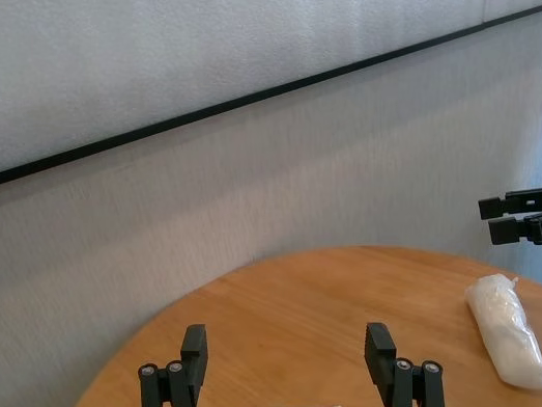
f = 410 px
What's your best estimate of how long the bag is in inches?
4.9
